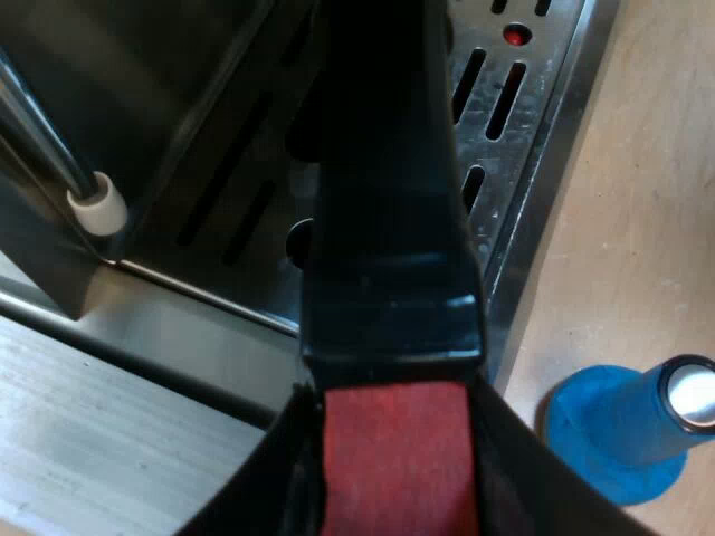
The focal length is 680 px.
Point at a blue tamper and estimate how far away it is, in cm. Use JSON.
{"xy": [626, 429], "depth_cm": 21.4}
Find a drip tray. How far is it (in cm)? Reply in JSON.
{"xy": [526, 101], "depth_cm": 24.6}
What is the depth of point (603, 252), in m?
0.288
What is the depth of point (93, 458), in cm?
19.3
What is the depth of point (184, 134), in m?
0.230
